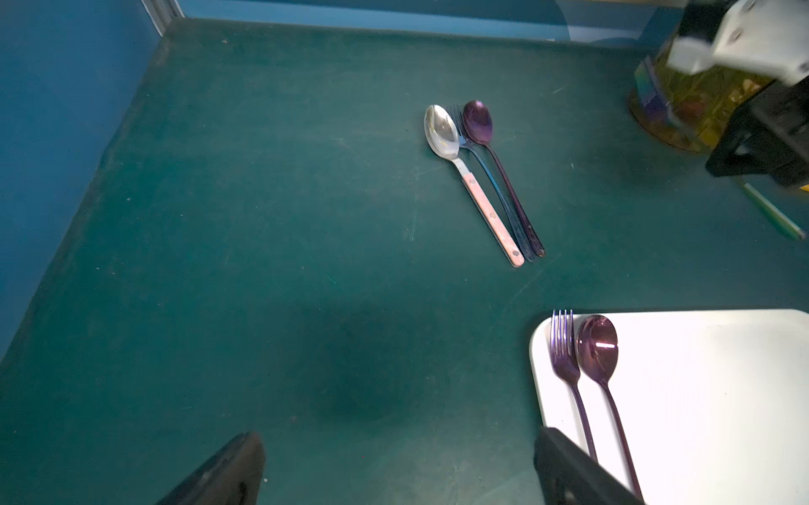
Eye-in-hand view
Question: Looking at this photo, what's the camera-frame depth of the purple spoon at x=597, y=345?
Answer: 9.5 inches

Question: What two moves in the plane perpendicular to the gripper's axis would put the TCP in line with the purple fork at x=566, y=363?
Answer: 5.7 inches to the right / 3.6 inches down

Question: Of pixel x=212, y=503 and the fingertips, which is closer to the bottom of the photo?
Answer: pixel x=212, y=503

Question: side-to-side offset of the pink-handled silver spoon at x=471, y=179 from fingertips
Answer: 3.2 inches to the right

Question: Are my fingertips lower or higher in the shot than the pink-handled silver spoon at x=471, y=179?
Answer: lower

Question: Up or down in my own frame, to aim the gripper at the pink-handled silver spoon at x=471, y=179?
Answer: up

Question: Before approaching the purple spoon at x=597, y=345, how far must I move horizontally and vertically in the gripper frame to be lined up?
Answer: 6.7 inches to the right / 3.0 inches down

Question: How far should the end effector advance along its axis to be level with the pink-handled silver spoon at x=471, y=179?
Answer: 10.3 inches

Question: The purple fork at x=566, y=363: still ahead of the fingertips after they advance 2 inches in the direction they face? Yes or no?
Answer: yes

